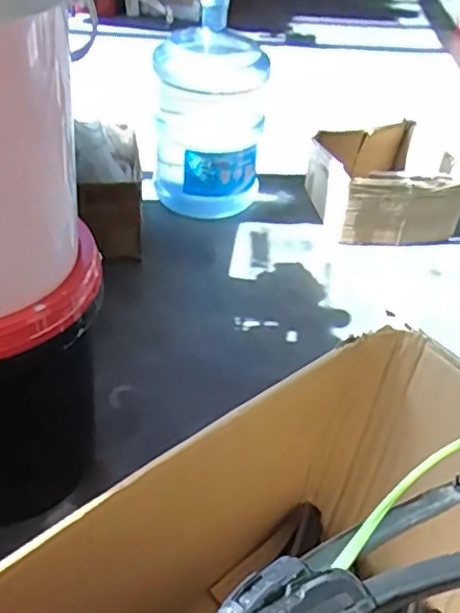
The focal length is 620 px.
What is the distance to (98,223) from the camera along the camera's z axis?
119.5cm

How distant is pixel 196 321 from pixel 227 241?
295 mm

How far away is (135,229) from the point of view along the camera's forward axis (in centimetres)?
125.5

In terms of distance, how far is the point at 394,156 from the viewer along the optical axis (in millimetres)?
1643

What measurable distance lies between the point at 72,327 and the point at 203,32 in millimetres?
860

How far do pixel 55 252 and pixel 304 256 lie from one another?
0.528 metres

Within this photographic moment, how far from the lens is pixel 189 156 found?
137.3cm

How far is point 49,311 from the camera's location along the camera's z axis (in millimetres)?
660

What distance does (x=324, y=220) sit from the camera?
4.732 ft

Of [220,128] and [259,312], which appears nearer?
[259,312]

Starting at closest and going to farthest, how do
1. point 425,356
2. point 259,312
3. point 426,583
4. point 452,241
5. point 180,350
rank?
point 426,583, point 425,356, point 180,350, point 259,312, point 452,241

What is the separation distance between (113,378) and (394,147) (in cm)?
101.7

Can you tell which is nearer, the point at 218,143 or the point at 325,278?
the point at 325,278

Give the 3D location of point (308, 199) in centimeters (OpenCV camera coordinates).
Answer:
(19.6, -26.9, 156.9)

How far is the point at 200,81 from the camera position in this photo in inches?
53.73

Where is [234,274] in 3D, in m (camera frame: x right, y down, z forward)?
(0.009, -0.067, 1.320)

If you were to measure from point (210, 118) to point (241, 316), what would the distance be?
527mm

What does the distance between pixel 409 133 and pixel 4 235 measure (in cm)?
103.6

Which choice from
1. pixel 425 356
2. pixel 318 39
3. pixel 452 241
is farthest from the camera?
pixel 318 39

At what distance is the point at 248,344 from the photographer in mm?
1153

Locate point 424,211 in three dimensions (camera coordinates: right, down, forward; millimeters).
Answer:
(435, -214, 1400)

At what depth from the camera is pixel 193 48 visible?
129.5 centimetres

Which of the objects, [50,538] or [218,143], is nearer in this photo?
[50,538]
